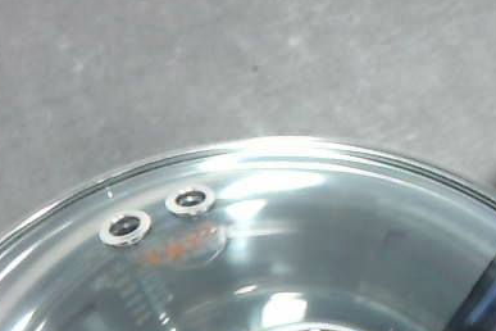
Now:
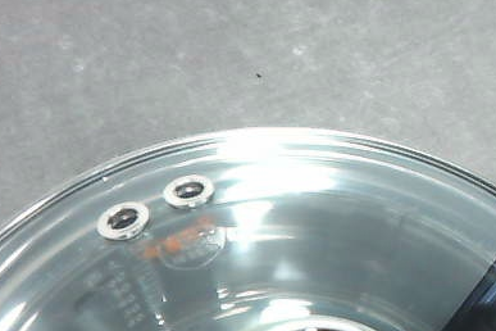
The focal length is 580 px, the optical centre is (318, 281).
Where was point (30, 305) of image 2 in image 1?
[40, 312]
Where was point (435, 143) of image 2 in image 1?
[432, 129]
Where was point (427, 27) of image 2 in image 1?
[422, 11]
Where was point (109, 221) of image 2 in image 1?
[111, 228]
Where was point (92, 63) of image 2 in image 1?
[91, 63]
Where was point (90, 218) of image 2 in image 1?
[92, 226]
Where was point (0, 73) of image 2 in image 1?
[1, 77]
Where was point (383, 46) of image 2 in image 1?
[379, 33]
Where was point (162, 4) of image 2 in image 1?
[156, 0]
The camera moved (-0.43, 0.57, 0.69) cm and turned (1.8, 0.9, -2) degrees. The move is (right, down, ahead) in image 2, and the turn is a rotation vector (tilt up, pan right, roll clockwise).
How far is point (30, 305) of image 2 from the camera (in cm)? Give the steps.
Same point in image 1: (40, 312)
Lens distortion: small
Corrected for the turn = (40, 312) rotated by (-1.8, -0.9, 2) degrees = (27, 321)
Disparity in y = 321 - 305 = 16 px
Pixels from centre = 321 - 281 = 40 px
Depth = (focal length · move down - pixels from centre · move ahead) / disparity = (580 · 0.57 - 40 · 0.69) / 16 = (330.6 - 27.6) / 16 = 303 / 16 = 18.9 cm
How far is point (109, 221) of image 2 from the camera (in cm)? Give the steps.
Same point in image 1: (111, 228)
Lens distortion: small
Corrected for the turn = (111, 228) rotated by (-1.8, -0.9, 2) degrees = (103, 239)
Disparity in y = 239 - 221 = 18 px
Pixels from centre = 239 - 281 = -42 px
Depth = (focal length · move down - pixels from centre · move ahead) / disparity = (580 · 0.57 - (-42) · 0.69) / 18 = (330.6 - (-28.98)) / 18 = 359.58 / 18 = 20.0 cm
